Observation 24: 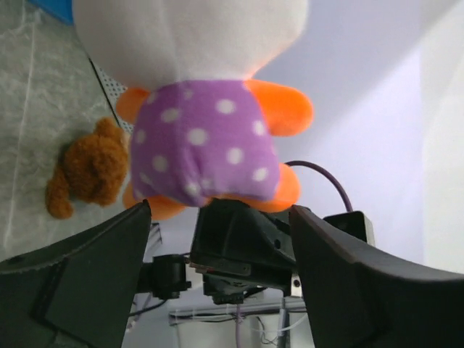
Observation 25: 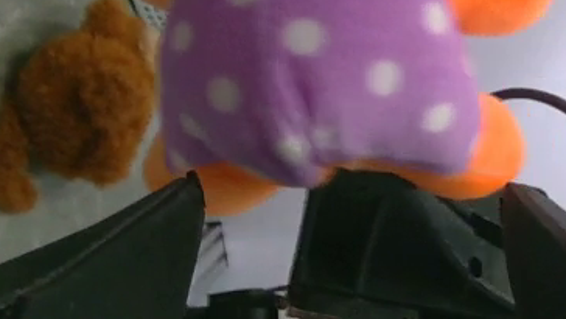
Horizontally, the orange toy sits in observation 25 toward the left.
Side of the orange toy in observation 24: left.
